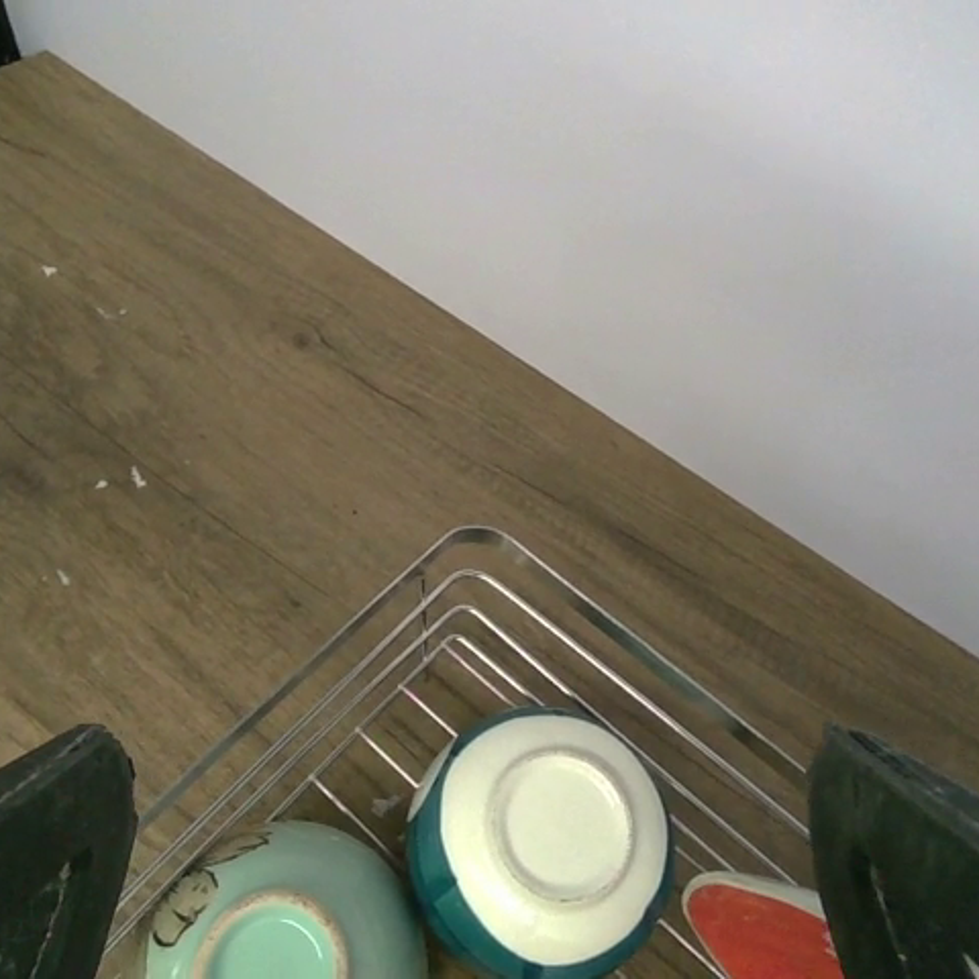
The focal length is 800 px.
<question>To end up at the pale green ceramic bowl at pixel (288, 898), does the dish rack at pixel (478, 633) have to move farther from the camera or closer to it?</question>
<answer>closer</answer>
<question>Is the pale green ceramic bowl at pixel (288, 898) down or up from the dish rack at pixel (478, 633) as it appears in the image?</question>
<answer>down</answer>
<question>Left or right: which lateral move takes the gripper toward the pale green ceramic bowl at pixel (288, 898)?</question>
<answer>left</answer>
<question>Which side of the image would the dish rack at pixel (478, 633) move toward on its way to the pale green ceramic bowl at pixel (288, 898), the left or the right?</question>
<answer>left</answer>
